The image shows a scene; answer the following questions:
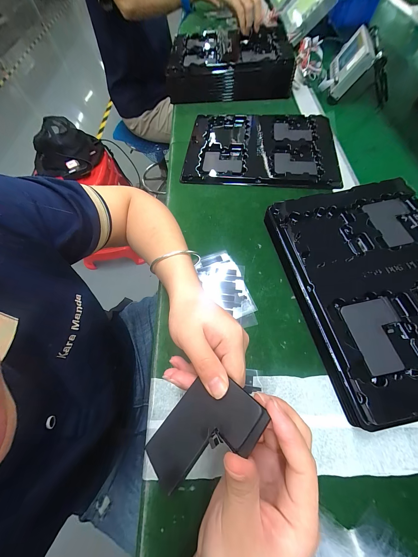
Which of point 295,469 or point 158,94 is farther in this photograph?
point 158,94

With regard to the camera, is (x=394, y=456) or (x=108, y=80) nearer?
(x=394, y=456)

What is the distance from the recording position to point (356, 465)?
20.9 cm

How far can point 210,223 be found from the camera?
36.2cm

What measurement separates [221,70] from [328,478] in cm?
75.4

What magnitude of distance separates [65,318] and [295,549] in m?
0.257

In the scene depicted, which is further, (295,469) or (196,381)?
(196,381)

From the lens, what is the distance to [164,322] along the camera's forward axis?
0.933 feet

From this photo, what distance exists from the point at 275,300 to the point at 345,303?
0.270 ft

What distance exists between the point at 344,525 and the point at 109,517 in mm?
394

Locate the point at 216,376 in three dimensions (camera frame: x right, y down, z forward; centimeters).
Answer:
(0.5, 7.2, 15.2)

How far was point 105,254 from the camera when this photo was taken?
3.625 ft

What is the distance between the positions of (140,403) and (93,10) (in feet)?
3.800

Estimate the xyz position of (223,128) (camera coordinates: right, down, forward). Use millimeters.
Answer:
(36, -367, 512)

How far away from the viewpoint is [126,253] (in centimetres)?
111.7

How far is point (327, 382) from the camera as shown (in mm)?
243

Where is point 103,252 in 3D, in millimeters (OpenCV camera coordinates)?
(-547, -133, 1085)

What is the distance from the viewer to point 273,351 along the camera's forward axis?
261mm

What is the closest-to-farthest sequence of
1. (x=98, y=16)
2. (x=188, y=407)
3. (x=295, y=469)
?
(x=295, y=469), (x=188, y=407), (x=98, y=16)

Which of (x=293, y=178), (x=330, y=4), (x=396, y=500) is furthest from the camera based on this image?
(x=330, y=4)

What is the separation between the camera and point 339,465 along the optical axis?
0.210m

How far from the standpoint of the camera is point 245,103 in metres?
0.516

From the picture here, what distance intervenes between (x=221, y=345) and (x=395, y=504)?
0.750 ft
